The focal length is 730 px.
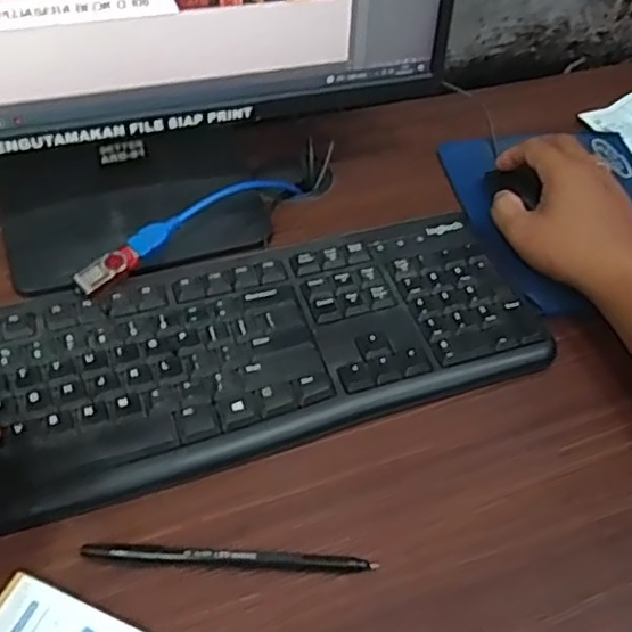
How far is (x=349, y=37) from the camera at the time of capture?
0.517 m

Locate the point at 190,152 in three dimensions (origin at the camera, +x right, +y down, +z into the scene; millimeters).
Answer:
(-102, -135, 593)

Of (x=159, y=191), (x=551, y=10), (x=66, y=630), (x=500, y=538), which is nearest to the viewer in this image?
(x=66, y=630)

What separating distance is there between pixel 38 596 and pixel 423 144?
0.481 m

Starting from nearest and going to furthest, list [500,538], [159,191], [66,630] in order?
[66,630], [500,538], [159,191]

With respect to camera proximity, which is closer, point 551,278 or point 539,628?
point 539,628

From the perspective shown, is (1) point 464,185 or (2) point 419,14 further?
(1) point 464,185

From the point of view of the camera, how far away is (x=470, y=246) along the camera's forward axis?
1.742 ft

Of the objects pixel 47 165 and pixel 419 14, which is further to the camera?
pixel 47 165

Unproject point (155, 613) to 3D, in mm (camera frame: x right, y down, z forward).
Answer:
(-78, 144, 368)

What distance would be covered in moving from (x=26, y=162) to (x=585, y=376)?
45.7 cm

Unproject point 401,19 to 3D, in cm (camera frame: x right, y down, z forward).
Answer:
(6.3, -21.9, 52.4)

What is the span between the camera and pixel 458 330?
0.476m

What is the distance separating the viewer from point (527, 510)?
418mm

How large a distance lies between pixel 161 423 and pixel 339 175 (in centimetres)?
34.1

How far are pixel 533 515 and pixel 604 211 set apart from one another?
21.2cm

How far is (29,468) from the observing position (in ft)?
1.315

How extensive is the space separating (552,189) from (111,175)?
0.336 meters

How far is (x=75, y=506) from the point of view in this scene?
39.8 centimetres

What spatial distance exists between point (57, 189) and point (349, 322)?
0.258m

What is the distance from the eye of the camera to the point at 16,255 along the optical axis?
1.749 ft

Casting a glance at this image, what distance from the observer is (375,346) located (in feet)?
1.529

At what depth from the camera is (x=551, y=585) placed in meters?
0.394
